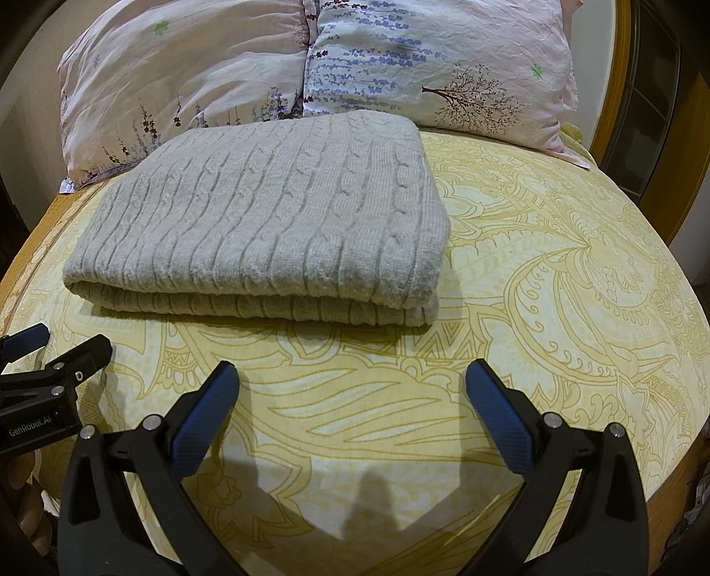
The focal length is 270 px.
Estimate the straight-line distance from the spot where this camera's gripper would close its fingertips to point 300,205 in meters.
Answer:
0.08

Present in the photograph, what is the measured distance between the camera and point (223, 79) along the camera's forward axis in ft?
0.81

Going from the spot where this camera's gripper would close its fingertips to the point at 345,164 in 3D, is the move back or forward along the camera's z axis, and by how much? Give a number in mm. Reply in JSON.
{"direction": "forward", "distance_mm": 21}

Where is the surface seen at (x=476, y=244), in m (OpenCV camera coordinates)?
(0.081, -0.029, 0.167)

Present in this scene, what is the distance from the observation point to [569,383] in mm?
105

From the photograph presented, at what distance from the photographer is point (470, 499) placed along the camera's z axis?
8.0cm

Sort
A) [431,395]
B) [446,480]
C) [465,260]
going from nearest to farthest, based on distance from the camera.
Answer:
[446,480], [431,395], [465,260]

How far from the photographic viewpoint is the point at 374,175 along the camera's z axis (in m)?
0.14

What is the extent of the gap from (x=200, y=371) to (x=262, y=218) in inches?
3.25

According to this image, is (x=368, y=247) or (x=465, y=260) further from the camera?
(x=465, y=260)

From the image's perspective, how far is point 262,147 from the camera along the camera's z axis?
0.16m

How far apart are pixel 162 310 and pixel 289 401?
0.09 m

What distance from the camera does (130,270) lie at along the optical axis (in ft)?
0.36

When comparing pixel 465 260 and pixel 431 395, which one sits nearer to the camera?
pixel 431 395

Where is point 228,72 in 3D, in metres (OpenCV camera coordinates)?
(-0.166, -0.284, 0.244)

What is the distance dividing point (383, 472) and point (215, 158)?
209 millimetres

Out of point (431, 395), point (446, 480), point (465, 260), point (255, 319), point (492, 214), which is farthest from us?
point (492, 214)

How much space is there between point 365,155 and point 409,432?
0.15 meters

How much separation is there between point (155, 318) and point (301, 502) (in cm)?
12.9

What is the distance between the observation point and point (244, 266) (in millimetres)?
104

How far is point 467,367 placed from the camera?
0.12m

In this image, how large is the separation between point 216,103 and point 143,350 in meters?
0.33

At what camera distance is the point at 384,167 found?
0.452 ft

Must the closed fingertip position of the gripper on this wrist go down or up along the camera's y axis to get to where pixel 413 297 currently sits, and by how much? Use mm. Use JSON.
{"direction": "up", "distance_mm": 33}

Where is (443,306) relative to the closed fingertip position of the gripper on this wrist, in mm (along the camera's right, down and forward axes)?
(46, -27, 9)

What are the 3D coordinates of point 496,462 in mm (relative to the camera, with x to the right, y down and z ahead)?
(62, 76, 89)

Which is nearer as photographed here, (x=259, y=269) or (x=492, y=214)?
(x=259, y=269)
